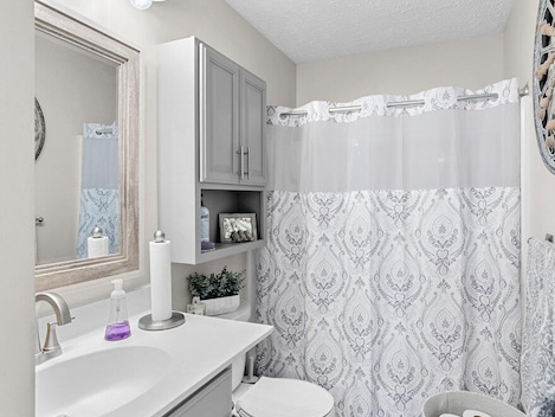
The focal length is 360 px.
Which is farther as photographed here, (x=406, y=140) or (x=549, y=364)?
(x=406, y=140)

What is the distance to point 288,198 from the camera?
89.5 inches

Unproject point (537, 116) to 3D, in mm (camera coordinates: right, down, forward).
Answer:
(947, -333, 1237)

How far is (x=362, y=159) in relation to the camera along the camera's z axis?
205 cm

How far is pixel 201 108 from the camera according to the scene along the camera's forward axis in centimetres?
156

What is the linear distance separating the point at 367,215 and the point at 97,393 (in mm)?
1466

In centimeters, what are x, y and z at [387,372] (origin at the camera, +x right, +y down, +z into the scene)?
(62, 92, 196)

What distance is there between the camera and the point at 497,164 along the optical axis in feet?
5.85

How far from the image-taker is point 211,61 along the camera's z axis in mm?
1611

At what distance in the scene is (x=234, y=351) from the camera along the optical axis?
1.20 metres

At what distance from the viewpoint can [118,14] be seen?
1485 millimetres

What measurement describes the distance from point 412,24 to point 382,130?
2.61ft

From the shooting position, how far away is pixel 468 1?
1959 mm

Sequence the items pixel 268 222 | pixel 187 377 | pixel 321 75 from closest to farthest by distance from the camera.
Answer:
pixel 187 377, pixel 268 222, pixel 321 75

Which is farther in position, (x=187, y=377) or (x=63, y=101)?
(x=63, y=101)

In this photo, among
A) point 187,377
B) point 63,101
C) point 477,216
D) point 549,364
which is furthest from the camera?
point 477,216

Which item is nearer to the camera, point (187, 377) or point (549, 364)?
point (549, 364)

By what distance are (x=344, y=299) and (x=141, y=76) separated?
1.53 metres

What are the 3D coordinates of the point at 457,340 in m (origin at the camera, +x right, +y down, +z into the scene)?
(0.94, 0.69, 1.81)

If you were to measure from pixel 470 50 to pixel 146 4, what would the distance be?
81.9 inches

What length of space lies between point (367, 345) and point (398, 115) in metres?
1.30

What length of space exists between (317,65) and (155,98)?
5.32ft

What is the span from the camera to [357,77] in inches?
107
